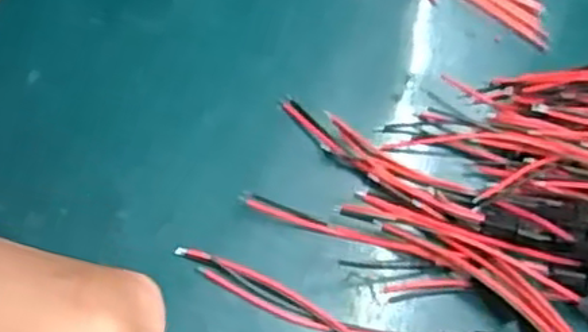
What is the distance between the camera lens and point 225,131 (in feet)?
0.969

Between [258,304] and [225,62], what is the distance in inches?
3.85

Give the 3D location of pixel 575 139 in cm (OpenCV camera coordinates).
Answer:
(10.0, -1.1, 30.9)

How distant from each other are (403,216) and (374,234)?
1.3 centimetres

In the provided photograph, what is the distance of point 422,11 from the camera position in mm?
335

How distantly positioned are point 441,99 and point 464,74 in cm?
1.6

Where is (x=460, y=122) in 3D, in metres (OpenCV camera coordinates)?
(0.062, -0.018, 0.314)

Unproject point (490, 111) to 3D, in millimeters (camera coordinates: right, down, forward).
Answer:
(73, -22, 316)

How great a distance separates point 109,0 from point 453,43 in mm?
144

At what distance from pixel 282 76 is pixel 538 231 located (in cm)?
10.7

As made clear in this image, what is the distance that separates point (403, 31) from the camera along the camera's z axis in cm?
32.8

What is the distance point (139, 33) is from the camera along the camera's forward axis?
0.305 metres

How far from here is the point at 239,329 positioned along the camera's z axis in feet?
0.876

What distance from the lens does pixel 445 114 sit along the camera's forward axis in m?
0.315

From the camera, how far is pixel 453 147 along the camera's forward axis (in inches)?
12.21

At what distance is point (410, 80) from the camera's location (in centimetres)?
32.0

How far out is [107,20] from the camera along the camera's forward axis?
30.3cm

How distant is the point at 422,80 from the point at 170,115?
0.103m
